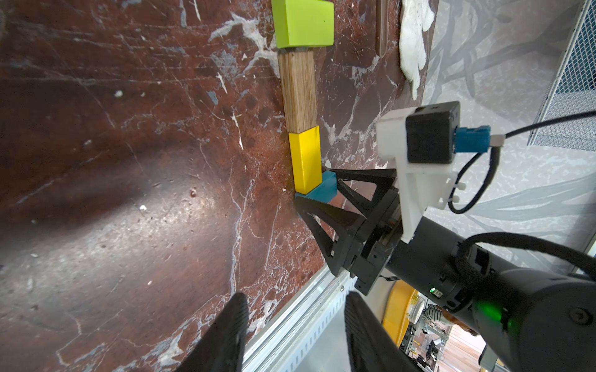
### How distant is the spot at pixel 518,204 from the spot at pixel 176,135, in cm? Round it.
approx 74 cm

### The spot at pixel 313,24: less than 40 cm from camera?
yep

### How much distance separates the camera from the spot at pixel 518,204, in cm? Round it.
Depth: 52 cm.

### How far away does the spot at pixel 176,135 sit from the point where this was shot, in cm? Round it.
13 cm, roughly.

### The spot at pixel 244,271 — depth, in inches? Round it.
Approximately 8 in.

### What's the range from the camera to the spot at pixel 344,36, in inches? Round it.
9 in or so.

